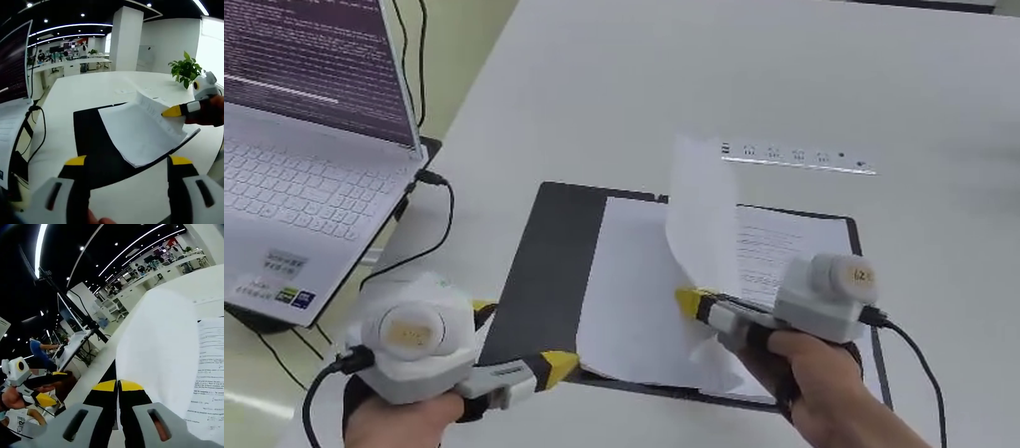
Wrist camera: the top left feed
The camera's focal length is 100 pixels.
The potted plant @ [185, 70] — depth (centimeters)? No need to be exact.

67 cm

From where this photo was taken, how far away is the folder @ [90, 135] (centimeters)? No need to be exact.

31 cm

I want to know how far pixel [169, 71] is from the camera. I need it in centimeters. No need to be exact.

236 cm

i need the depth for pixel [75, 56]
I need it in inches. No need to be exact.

155 in

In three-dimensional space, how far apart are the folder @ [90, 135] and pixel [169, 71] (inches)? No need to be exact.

117 in

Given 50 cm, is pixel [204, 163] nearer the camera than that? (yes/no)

yes

